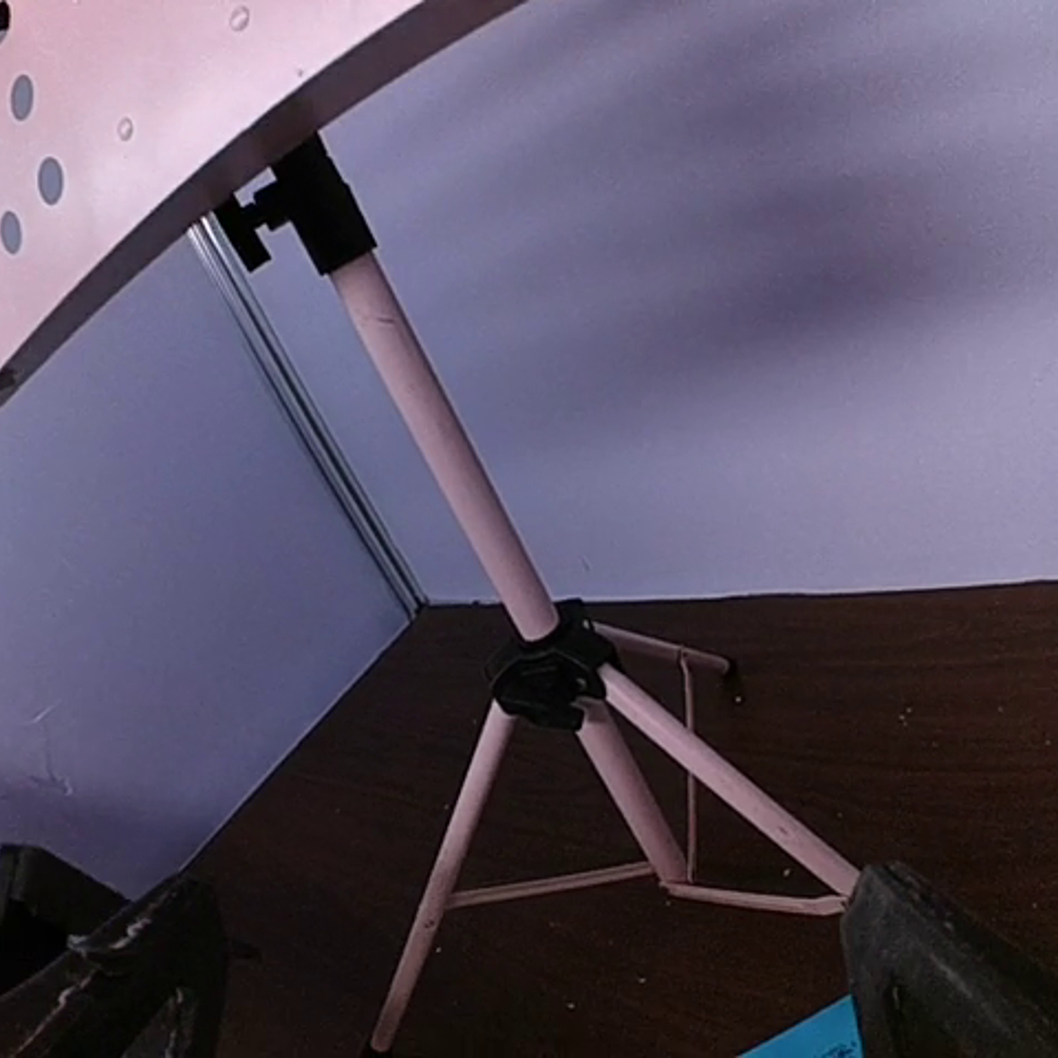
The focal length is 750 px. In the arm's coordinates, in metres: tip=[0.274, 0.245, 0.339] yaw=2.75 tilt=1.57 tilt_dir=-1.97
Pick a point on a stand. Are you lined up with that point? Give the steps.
Stand: at (554, 677)
Going straight down, the gripper lands: below the image
Gap right in the image ≈ -0.030 m
Gap up in the image ≈ 0.195 m
Image right, in the arm's axes = (cos(yaw), sin(yaw)) = (cos(2.75), sin(2.75)) = (-0.924, 0.382)
Image up, in the arm's axes = (-sin(yaw), cos(yaw)) = (-0.382, -0.924)
Move = gap right × image right + gap up × image up = -0.030 × (-0.924, 0.382) + 0.195 × (-0.382, -0.924) = (-0.047, -0.192) m
Goal = tip + move = (0.274, 0.245) + (-0.047, -0.192) = (0.227, 0.053) m
Length of the move = √((-0.047)² + (-0.192)²) = 0.198 m
Lined up (within 0.02 m)? 0.198 ≥ 0.02, so no
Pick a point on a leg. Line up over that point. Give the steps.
Leg: at (497, 732)
Going straight down, the gripper lands: below the image
Gap right in the image ≈ -0.069 m
Gap up in the image ≈ 0.205 m
Image right, in the arm's axes = (cos(yaw), sin(yaw)) = (cos(2.75), sin(2.75)) = (-0.924, 0.382)
Image up, in the arm's axes = (-sin(yaw), cos(yaw)) = (-0.382, -0.924)
Move = gap right × image right + gap up × image up = -0.069 × (-0.924, 0.382) + 0.205 × (-0.382, -0.924) = (-0.015, -0.216) m
Goal = tip + move = (0.274, 0.245) + (-0.015, -0.216) = (0.259, 0.029) m
Length of the move = √((-0.015)² + (-0.216)²) = 0.217 m
Lined up before the move (within 0.02 m)? 0.217 ≥ 0.02, so no
